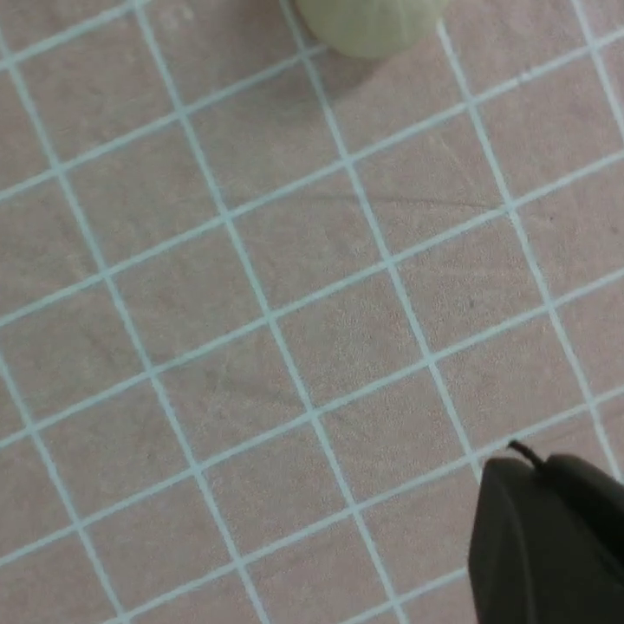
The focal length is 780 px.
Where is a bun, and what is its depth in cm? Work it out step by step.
Pixel: (367, 26)
Opposite edges: (308, 30), (433, 30)
Size in the image = 433 − 308 = 125 px
Physical size ≈ 4.5 cm
Distance from the camera = focal length × physical size / size in the image = 780 × 4.5 / 125 = 28.1 cm
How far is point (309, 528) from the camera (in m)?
0.300
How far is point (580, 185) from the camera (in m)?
0.298
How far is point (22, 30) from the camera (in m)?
0.279
